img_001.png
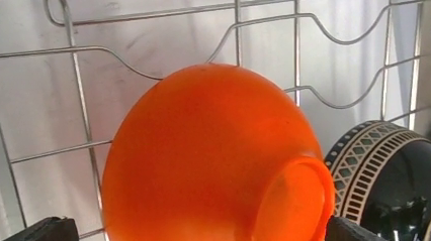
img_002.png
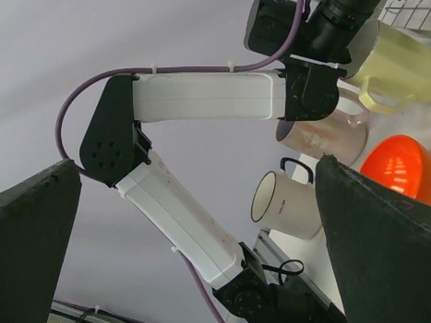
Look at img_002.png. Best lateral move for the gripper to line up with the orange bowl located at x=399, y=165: right.
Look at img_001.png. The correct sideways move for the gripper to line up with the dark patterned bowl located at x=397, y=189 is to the right.
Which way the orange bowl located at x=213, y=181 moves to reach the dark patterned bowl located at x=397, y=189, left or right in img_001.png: right.
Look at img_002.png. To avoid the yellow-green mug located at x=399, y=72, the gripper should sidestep left.
